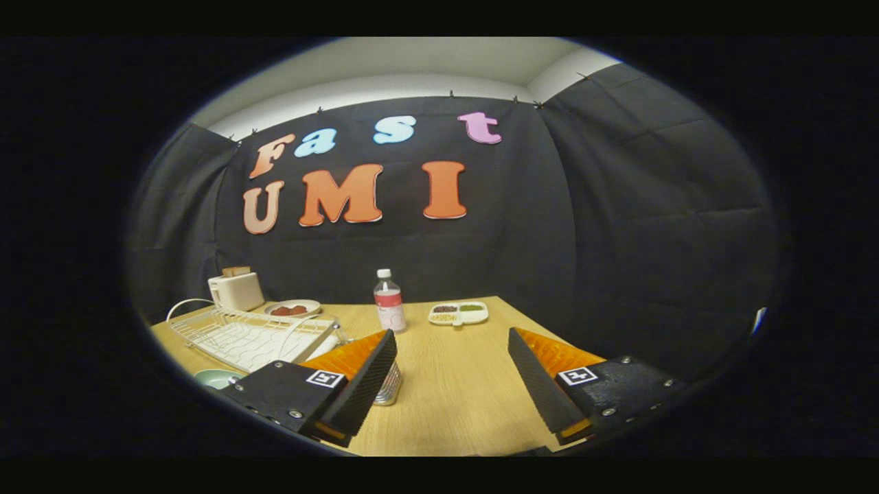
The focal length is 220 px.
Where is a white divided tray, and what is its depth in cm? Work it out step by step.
Position in the image: (450, 318)
Endpoints: (427, 316), (488, 311)
Size in pixels = sqrt((488 - 427)^2 + (316 - 311)^2) = 61 px
Physical size ≈ 16.0 cm
Distance from the camera = focal length * physical size / size in pixels = 220 * 16.0 / 61 = 57.7 cm
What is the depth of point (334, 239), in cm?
76.1
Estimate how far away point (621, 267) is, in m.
0.567
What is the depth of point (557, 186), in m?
0.745
